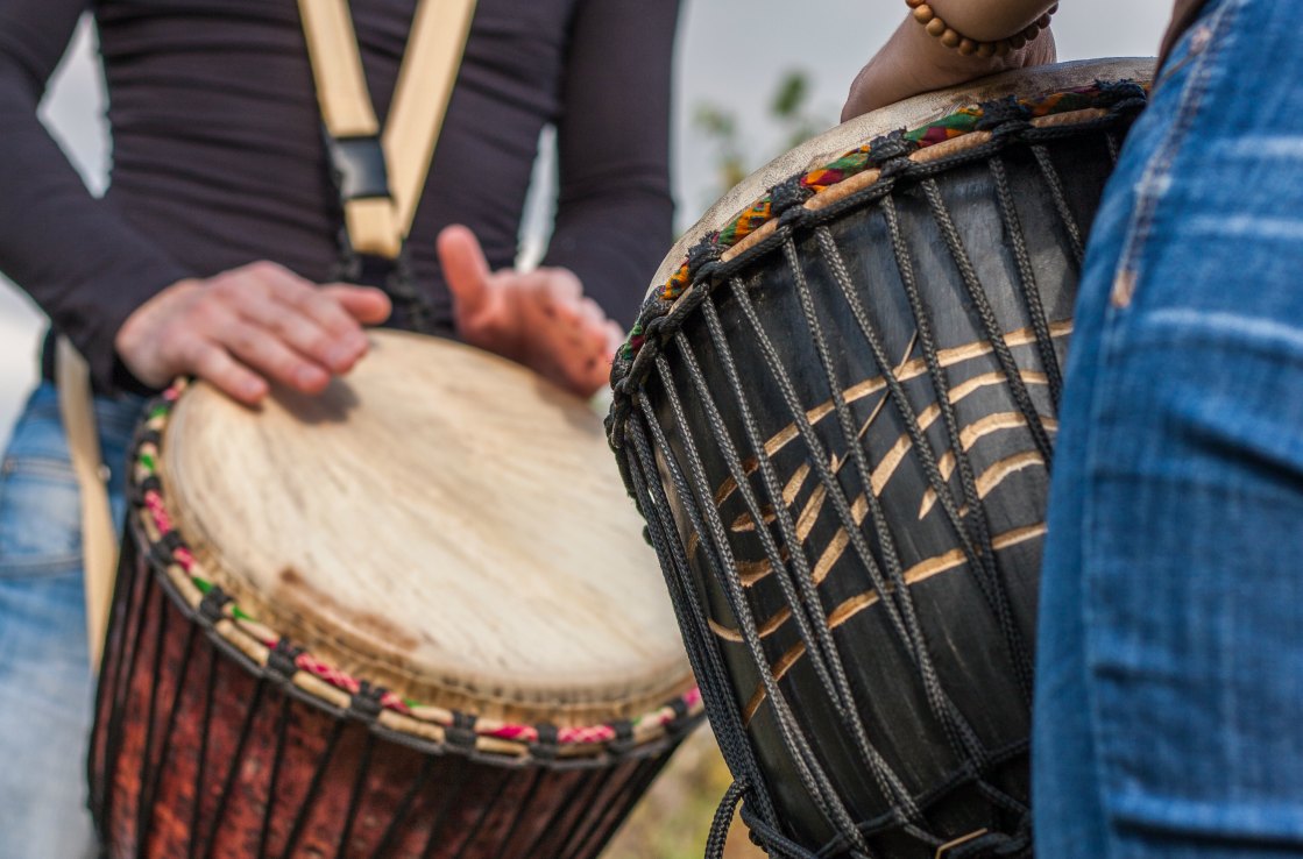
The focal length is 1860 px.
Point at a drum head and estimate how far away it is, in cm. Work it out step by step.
Pixel: (431, 536)
Edge pixels: (170, 421), (678, 640)
Span in pixels = √((678 − 170)² + (640 − 421)²) = 553 px
True span ≈ 30.9 cm
Depth = focal length × true span ÷ span in pixels = 1860 × 30.9 ÷ 553 = 103.9 cm
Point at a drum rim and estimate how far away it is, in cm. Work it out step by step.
Pixel: (352, 687)
Edge pixels: (133, 527), (653, 753)
Span in pixels = √((653 − 133)² + (753 − 527)²) = 567 px
True span ≈ 30.1 cm
Depth = focal length × true span ÷ span in pixels = 1860 × 30.1 ÷ 567 = 98.7 cm
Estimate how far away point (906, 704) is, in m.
0.72
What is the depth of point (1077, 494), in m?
0.63
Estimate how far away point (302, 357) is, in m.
1.07
